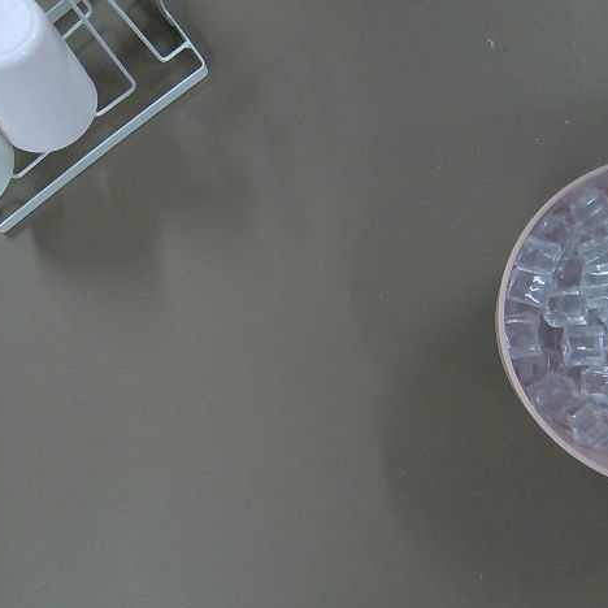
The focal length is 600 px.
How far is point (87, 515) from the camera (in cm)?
49.5
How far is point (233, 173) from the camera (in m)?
0.50
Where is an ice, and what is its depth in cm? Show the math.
Pixel: (583, 344)
Edges: (584, 327), (586, 364)
Span in the image = sqrt((586 - 584)^2 + (364 - 327)^2) = 37 px
Real span ≈ 2.5 cm
Distance = focal length * real span / span in the image = 600 * 2.5 / 37 = 40.5 cm
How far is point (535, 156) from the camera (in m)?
0.46
